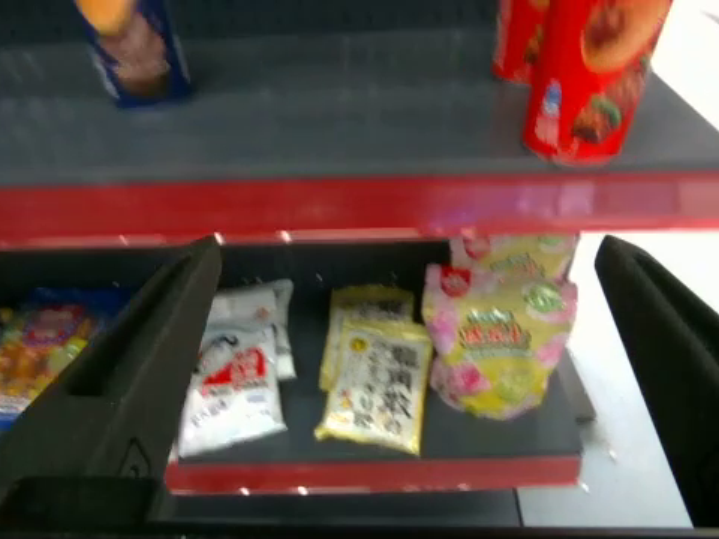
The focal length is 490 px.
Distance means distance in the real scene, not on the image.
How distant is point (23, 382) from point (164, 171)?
547mm

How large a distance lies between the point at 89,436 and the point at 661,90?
0.453 metres

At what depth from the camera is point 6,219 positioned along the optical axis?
1.099 feet

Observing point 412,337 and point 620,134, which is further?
point 412,337

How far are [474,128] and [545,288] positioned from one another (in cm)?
27.6

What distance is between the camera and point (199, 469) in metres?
0.635

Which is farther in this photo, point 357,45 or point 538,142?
point 357,45

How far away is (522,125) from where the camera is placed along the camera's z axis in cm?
35.9

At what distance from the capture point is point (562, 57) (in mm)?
281

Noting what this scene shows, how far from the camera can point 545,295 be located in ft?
1.852

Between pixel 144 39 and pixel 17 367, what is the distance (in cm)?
56.4

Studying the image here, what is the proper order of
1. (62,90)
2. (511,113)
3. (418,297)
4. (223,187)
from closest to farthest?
1. (223,187)
2. (511,113)
3. (62,90)
4. (418,297)

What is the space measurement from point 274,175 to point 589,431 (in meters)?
1.225

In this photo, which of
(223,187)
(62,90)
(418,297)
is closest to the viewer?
(223,187)

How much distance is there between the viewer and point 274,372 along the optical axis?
2.271 ft

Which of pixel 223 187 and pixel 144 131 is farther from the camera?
pixel 144 131

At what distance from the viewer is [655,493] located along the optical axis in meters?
1.153

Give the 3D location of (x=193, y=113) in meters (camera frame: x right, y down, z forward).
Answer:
(-0.132, -0.126, 0.406)

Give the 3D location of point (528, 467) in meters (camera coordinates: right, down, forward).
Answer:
(0.215, 0.251, 0.628)

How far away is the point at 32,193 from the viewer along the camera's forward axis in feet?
1.080

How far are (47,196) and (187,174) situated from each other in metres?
0.093

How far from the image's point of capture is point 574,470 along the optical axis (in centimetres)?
63.2

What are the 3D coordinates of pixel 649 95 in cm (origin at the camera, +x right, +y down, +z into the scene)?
(22.8, -13.7, 38.5)
